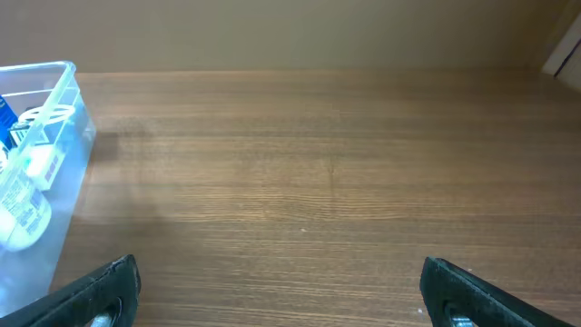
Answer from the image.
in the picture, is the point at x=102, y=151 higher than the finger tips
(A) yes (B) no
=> (A)
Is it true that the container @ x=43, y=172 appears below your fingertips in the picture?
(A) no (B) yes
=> (A)
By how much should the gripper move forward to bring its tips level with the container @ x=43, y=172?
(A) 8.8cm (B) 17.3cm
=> (B)
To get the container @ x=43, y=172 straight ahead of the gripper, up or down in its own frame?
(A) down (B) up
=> (A)
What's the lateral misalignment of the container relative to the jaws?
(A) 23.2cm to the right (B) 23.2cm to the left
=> (B)
